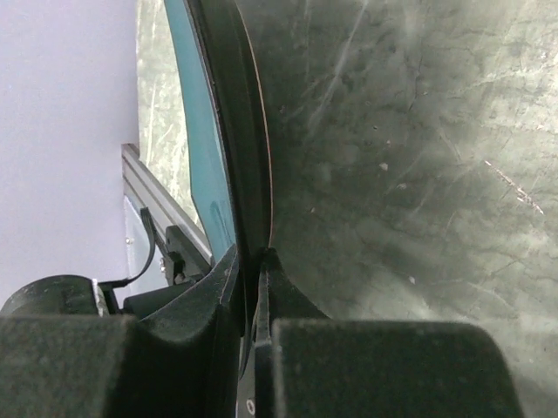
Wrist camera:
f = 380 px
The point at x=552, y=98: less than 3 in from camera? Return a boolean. False
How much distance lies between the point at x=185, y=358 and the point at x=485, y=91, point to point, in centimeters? Around 11.2 cm.
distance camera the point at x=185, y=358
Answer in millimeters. Around 45 mm.
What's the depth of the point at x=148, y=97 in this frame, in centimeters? Around 38.7 cm.
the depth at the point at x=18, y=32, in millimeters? Around 391 mm.
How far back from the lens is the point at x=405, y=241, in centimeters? Around 14.5 cm.
